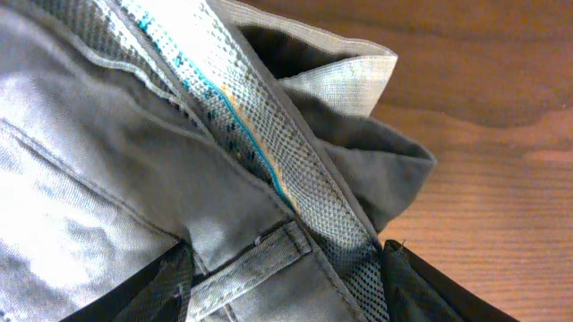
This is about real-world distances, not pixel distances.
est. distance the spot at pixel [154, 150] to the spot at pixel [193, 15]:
4.6 cm
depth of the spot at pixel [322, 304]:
10.0 cm
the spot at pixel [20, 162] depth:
9.6 cm
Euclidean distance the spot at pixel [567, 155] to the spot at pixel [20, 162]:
23.8 cm
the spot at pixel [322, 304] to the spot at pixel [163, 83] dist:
9.3 cm
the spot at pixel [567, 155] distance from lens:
14.7 cm
